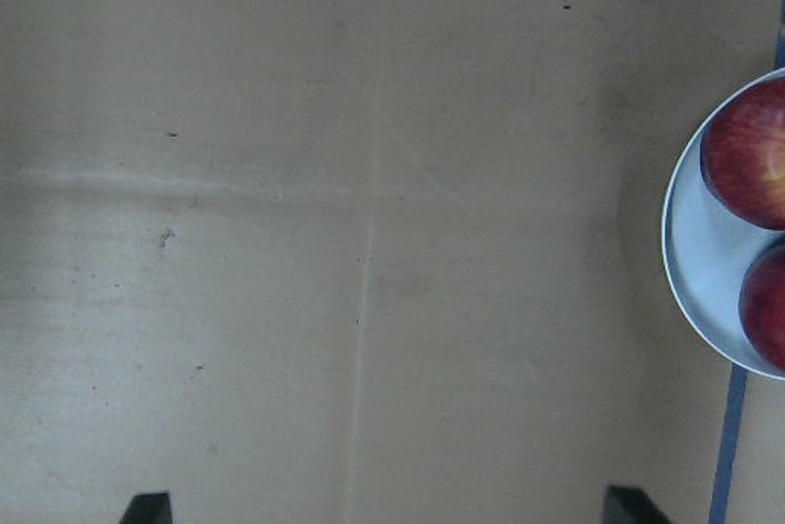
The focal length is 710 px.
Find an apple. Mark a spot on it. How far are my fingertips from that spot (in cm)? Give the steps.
Where the fingertips would meet: pixel (383, 508), depth ≈ 16.0 cm
Apple: pixel (758, 142), depth ≈ 34.5 cm
Forward = object depth - fingertip depth = 34.5 - 16.0 = 18.5 cm
Right of the fingertips ≈ 19.9 cm
Down from the fingertips ≈ -11.3 cm
Distance = √(forward² + right² + down²) = √(18.5² + 19.9² + (-11.3)²) = 29.4 cm
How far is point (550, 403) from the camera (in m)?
0.434
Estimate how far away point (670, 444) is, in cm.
43.7
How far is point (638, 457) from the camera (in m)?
0.438
